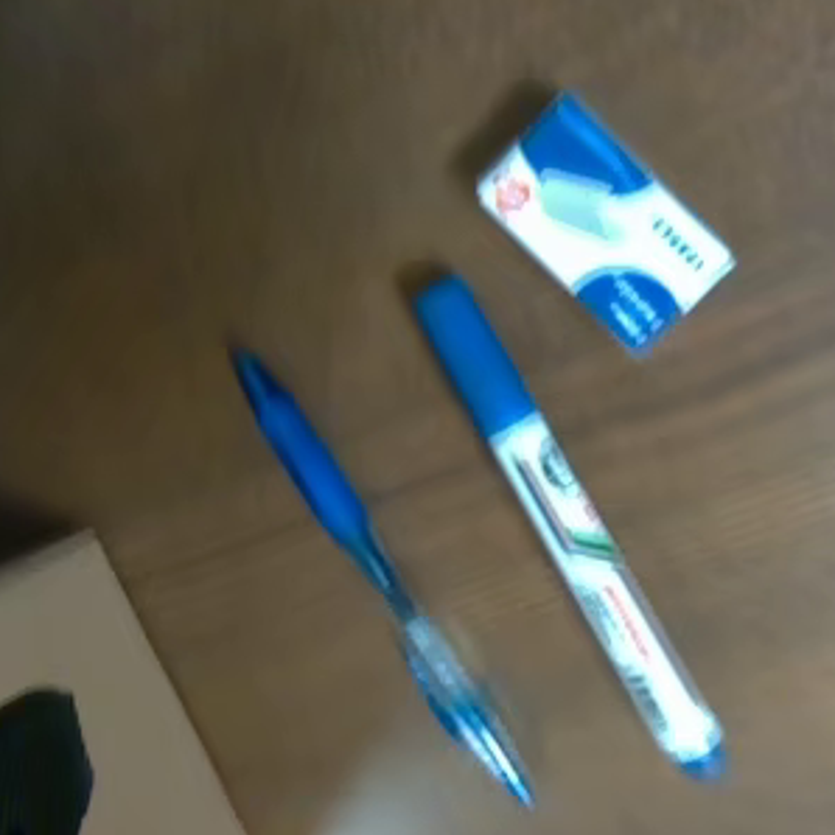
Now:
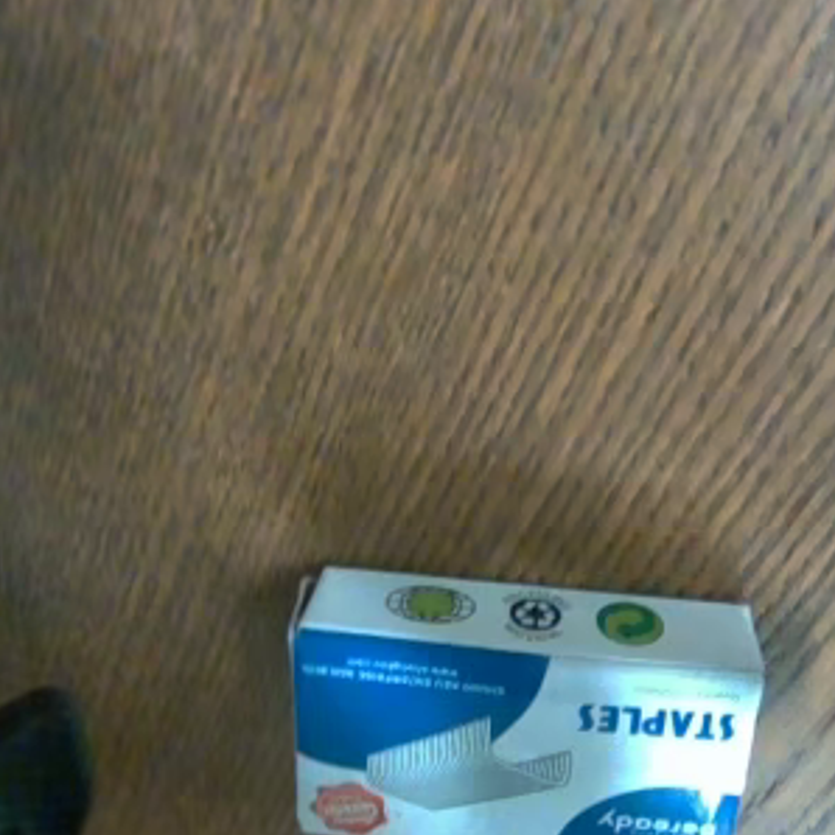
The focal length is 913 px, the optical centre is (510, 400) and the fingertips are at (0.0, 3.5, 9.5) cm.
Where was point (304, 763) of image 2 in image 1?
[514, 152]
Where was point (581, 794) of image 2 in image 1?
[619, 257]
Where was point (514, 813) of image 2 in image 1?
[581, 246]
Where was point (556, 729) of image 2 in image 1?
[635, 212]
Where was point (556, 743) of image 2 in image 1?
[629, 220]
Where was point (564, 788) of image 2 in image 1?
[614, 248]
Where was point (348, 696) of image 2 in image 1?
[563, 132]
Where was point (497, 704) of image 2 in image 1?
[621, 181]
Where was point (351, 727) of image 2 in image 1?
[552, 147]
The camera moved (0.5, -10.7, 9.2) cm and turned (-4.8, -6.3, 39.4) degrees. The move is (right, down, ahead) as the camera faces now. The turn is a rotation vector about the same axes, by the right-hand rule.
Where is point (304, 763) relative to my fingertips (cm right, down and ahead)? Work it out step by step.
In image 1: (514, 152)
Lens distortion: small
With the camera's turn undone = (514, 152) rotated by (4.8, 6.3, -39.4) degrees = (420, 97)
Parallax in y = 97 - 763 = -666 px
Pixels from centre = 97 - 400 = -303 px
Depth = (focal length × move down - pixels from centre × move ahead) / parallax = (913 × (-10.7) - (-303) × 9.2) / (-666) = (-9769.1 - (-2787.6)) / (-666) = -6981.5 / (-666) = 10.5 cm
Right of the camera = (x - centre x) × depth / focal length = (304 - 510) × 10.5 / 913 = -2.4 cm
Down from the camera = (y - centre y) × depth / focal length = (763 - 400) × 10.5 / 913 = 4.2 cm
Offset = (right, down, depth) - fingertips = (-2.4, 4.2, 10.5) - (0.0, 3.5, 9.5) = (-2.4, 0.7, 1.0) cm
If I closed now, would that point be between the fingertips? maybe
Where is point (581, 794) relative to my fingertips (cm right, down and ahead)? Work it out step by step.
In image 1: (619, 257)
Lens distortion: small
With the camera's turn undone = (619, 257) rotated by (4.8, 6.3, -39.4) degrees = (572, 109)
Parallax in y = 109 - 794 = -685 px
Pixels from centre = 109 - 400 = -291 px
Depth = (focal length × move down - pixels from centre × move ahead) / parallax = (913 × (-10.7) - (-291) × 9.2) / (-685) = (-9769.1 - (-2677.2)) / (-685) = -7091.9 / (-685) = 10.4 cm
Right of the camera = (x - centre x) × depth / focal length = (581 - 510) × 10.4 / 913 = 0.8 cm
Down from the camera = (y - centre y) × depth / focal length = (794 - 400) × 10.4 / 913 = 4.5 cm
Offset = (right, down, depth) - fingertips = (0.8, 4.5, 10.4) - (0.0, 3.5, 9.5) = (0.8, 1.0, 0.9) cm
If I closed now, would that point be between the fingertips? maybe
